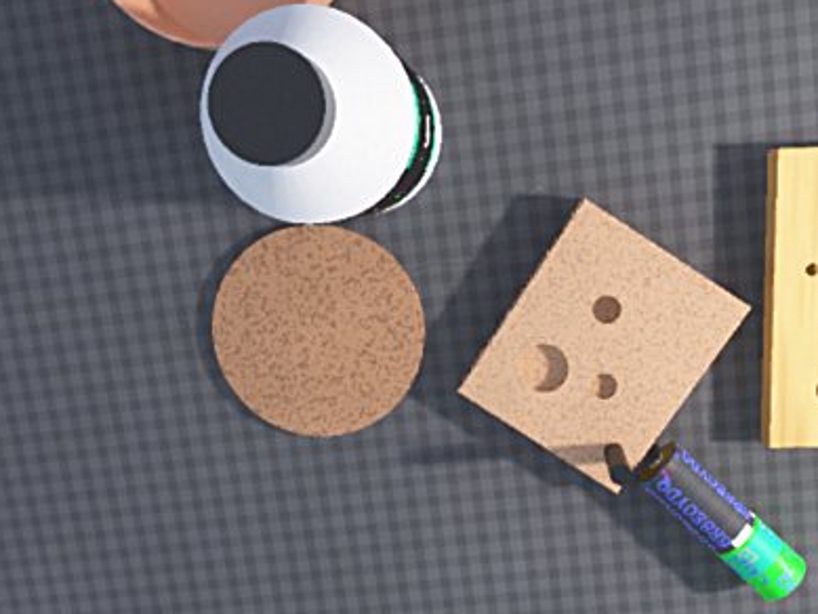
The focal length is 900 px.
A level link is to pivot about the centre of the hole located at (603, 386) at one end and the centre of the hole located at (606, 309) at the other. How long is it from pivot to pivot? about 29 millimetres
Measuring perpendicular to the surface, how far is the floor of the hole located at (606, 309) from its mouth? about 6 millimetres
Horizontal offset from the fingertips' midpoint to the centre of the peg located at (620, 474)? about 57 millimetres
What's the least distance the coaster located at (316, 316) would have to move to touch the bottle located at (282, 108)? about 6 millimetres
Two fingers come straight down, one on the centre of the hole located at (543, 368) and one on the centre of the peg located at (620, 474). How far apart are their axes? about 42 millimetres
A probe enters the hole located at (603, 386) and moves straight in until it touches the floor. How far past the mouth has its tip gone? about 4 millimetres
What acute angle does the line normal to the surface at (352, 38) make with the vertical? about 55°
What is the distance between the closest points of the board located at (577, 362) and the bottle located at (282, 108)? about 54 millimetres
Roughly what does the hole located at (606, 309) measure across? about 11 millimetres
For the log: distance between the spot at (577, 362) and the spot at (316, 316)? about 104 millimetres
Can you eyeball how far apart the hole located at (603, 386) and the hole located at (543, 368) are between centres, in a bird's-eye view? about 24 millimetres
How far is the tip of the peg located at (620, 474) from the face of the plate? about 28 millimetres
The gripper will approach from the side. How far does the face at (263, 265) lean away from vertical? about 90°
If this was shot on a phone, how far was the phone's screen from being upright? about 79°
